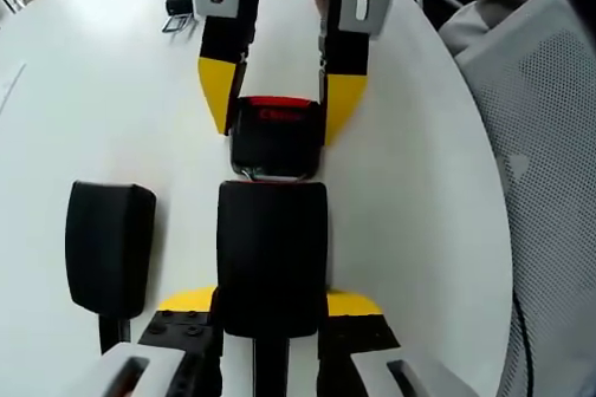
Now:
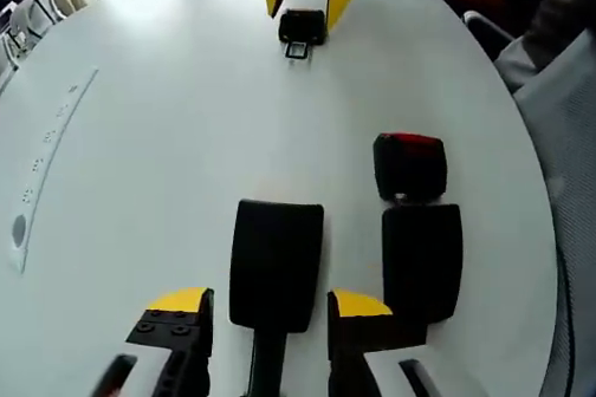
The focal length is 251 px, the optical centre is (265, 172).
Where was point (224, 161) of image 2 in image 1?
[90, 144]
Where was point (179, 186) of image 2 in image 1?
[57, 170]
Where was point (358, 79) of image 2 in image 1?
hidden
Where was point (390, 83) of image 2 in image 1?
[278, 47]
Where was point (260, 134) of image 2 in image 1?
[124, 114]
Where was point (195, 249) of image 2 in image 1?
[62, 229]
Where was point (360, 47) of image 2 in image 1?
hidden
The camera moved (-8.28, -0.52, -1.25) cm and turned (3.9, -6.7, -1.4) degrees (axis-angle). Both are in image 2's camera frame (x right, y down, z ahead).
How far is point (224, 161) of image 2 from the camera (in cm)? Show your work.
Match in image 1: (90, 144)
Lens distortion: too large to triangulate
Depth ≈ 18.5 cm
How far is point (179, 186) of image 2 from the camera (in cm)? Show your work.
Match in image 1: (57, 170)
Lens distortion: too large to triangulate
Depth ≈ 17.9 cm
